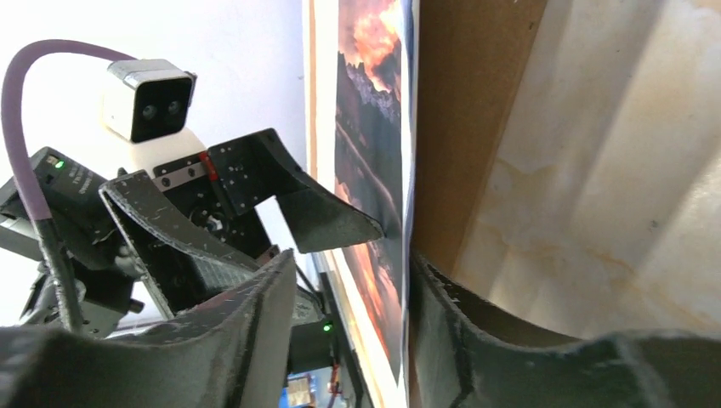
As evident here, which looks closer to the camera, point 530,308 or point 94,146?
point 530,308

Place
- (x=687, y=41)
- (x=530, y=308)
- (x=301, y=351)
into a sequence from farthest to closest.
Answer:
(x=301, y=351)
(x=530, y=308)
(x=687, y=41)

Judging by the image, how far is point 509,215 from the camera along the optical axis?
12.6 cm

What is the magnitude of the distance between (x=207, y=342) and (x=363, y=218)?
0.633 ft

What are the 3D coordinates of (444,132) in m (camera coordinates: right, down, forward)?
(0.037, -0.033, 0.162)

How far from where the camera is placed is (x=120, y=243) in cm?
26.5

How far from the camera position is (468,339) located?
0.072m

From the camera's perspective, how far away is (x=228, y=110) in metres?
0.581

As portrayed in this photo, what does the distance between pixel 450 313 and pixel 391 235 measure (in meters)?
0.153

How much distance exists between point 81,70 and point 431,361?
610 millimetres

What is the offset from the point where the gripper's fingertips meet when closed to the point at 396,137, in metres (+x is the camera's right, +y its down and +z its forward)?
(0.024, -0.059, 0.057)

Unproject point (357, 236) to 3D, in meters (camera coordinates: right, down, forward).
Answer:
(-0.002, 0.021, 0.262)

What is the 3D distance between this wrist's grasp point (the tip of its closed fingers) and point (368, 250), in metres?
0.149

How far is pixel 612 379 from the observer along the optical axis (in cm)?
3.7

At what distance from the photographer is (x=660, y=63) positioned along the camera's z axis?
0.245ft

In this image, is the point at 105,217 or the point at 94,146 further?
the point at 94,146

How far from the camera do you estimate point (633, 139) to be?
82 millimetres

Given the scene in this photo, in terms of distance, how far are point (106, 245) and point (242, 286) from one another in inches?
8.43

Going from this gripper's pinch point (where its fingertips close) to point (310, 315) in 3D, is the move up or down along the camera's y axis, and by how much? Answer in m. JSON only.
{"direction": "down", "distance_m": 0.033}

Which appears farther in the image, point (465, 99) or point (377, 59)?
point (377, 59)

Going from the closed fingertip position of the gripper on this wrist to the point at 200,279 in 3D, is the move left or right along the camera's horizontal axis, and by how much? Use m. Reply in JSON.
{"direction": "left", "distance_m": 0.083}

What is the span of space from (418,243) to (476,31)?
11.1cm

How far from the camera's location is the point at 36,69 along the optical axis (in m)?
0.488

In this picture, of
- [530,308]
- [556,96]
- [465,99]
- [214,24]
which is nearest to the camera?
[556,96]

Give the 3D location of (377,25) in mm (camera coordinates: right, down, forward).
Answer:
(10, -105, 213)

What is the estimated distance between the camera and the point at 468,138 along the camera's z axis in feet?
0.474

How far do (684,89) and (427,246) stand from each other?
134 millimetres
